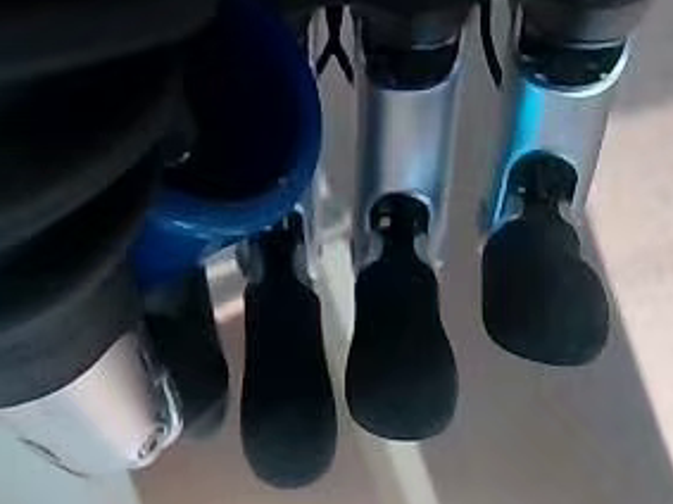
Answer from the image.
Looking through the camera, the surface at [93, 450] is about 10 centimetres away.
Looking through the camera, the surface at [529, 205] is about 13 centimetres away.
In camera coordinates, the surface at [414, 300] has a depth of 13 centimetres.
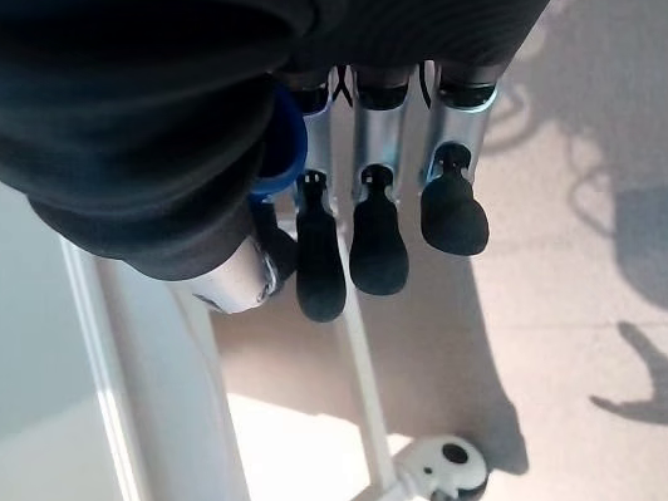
Looking through the camera, the surface at [387, 214] is about 13 centimetres away.
Looking through the camera, the surface at [644, 274] is about 48 centimetres away.
In camera coordinates, the surface at [535, 466] has a depth of 59 centimetres.
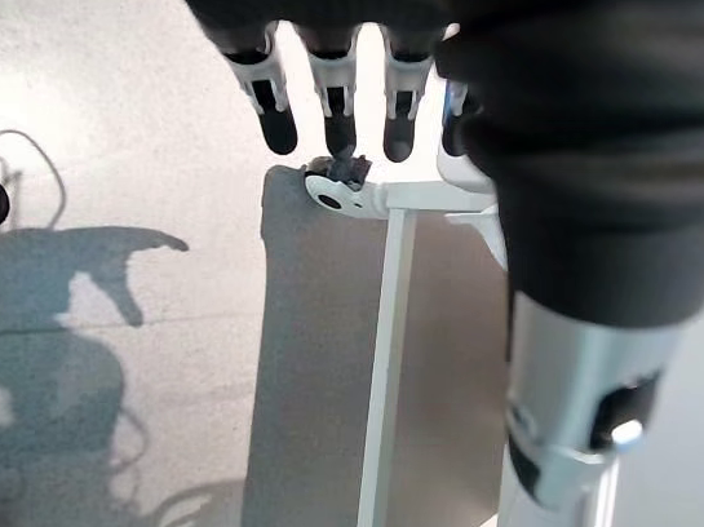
Looking through the camera, the surface at [358, 372] is about 71 centimetres away.
Looking through the camera, the surface at [600, 330] is about 6 centimetres away.
In camera coordinates, the surface at [124, 189] has a depth of 52 centimetres.
